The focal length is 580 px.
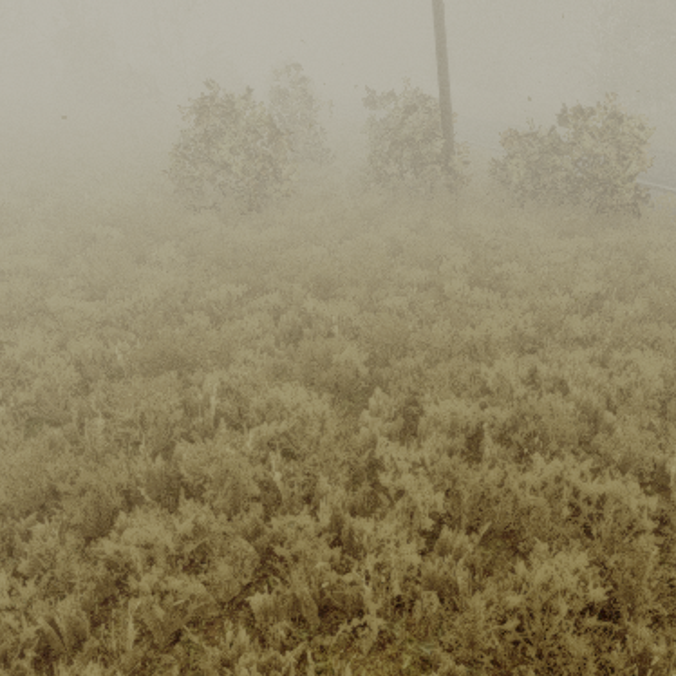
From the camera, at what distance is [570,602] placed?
13.1 ft

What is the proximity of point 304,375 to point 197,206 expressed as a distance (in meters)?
6.76

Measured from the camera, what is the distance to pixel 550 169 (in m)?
13.8

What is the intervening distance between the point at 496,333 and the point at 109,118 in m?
27.4

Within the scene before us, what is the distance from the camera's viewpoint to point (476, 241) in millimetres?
11270

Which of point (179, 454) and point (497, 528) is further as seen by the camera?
point (179, 454)

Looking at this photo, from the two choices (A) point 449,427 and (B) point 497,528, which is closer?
(B) point 497,528

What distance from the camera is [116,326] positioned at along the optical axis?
861 cm

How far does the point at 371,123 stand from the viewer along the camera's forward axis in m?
16.2

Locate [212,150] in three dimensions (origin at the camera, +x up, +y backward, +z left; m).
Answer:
(3.96, -12.15, 2.55)

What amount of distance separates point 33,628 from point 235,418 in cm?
259

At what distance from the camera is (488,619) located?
400 centimetres

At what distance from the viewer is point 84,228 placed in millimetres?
11400

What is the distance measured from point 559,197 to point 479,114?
2563 centimetres

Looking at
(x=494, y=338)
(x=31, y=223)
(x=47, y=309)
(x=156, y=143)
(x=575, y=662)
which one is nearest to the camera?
(x=575, y=662)

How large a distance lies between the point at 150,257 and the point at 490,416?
7.38 metres

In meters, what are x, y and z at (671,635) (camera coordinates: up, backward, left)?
(-1.96, -3.79, -2.23)

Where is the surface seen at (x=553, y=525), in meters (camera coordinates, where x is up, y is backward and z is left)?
(-1.57, -4.91, -1.86)

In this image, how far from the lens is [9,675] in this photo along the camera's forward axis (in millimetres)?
3953

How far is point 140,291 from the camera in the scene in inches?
343

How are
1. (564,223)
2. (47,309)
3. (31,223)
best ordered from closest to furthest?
(47,309), (564,223), (31,223)

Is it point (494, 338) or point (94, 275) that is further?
point (94, 275)
